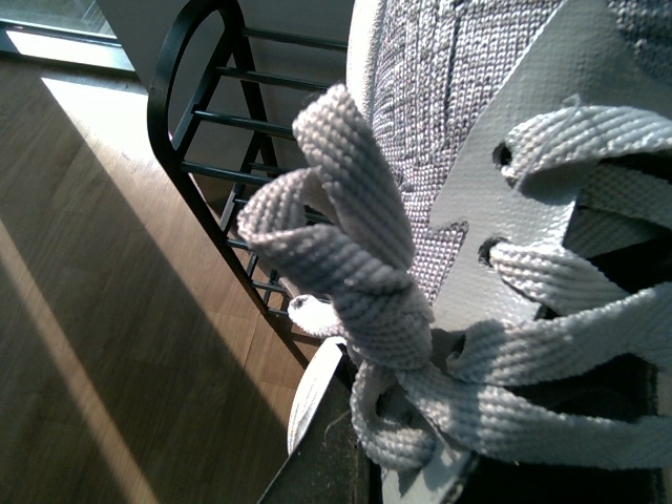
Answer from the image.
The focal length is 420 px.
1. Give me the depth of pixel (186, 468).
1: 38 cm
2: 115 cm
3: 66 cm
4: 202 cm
3
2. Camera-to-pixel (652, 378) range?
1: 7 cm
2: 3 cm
1
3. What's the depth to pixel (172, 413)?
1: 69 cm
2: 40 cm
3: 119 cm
1
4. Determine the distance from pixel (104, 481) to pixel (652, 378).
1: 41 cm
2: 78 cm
2
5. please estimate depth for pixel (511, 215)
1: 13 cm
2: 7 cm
2
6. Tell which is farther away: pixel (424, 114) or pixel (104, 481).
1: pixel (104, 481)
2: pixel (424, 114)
1
